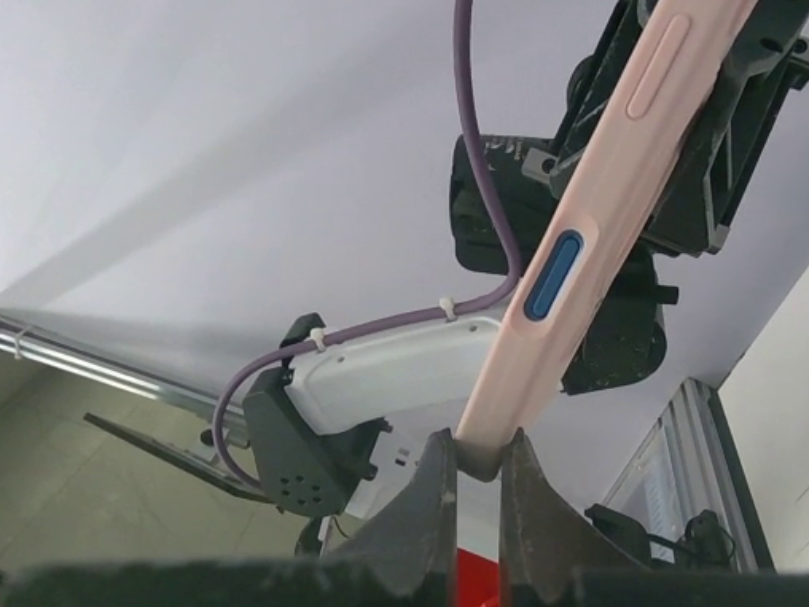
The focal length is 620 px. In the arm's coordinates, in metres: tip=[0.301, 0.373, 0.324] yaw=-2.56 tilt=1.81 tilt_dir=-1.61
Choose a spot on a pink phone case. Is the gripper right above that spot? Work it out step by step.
Pink phone case: at (668, 77)
Spot straight below the gripper: right of the picture
Offset right in the picture ≈ 0.084 m (measured in the arm's xy plane; from this camera angle, the point appears left of the landing spot)
Offset up in the picture ≈ -0.021 m
Picture right, in the arm's axes = (cos(yaw), sin(yaw)) = (cos(-2.56), sin(-2.56)) = (-0.836, -0.549)
Picture up, in the arm's axes = (-sin(yaw), cos(yaw)) = (0.549, -0.836)
Move = offset right · picture right + offset up · picture up = 0.084 · (-0.836, -0.549) + (-0.021) · (0.549, -0.836) = (-0.082, -0.029) m
New position = tip + move = (0.301, 0.373) + (-0.082, -0.029) = (0.219, 0.344) m
Length of the move = √((-0.082)² + (-0.029)²) = 0.087 m
Lined up (within 0.02 m)? 0.087 ≥ 0.02, so no
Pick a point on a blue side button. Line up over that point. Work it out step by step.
Blue side button: at (540, 300)
Spot straight below the gripper: right of the picture
Offset right in the picture ≈ 0.038 m (measured in the arm's xy plane; from this camera angle, the point appears left of the landing spot)
Offset up in the picture ≈ -0.018 m
Picture right, in the arm's axes = (cos(yaw), sin(yaw)) = (cos(-2.56), sin(-2.56)) = (-0.836, -0.549)
Picture up, in the arm's axes = (-sin(yaw), cos(yaw)) = (0.549, -0.836)
Move = offset right · picture right + offset up · picture up = 0.038 · (-0.836, -0.549) + (-0.018) · (0.549, -0.836) = (-0.042, -0.006) m
New position = tip + move = (0.301, 0.373) + (-0.042, -0.006) = (0.259, 0.367) m
Length of the move = √((-0.042)² + (-0.006)²) = 0.042 m
Lined up before moving (within 0.02 m)? 0.042 ≥ 0.02, so no
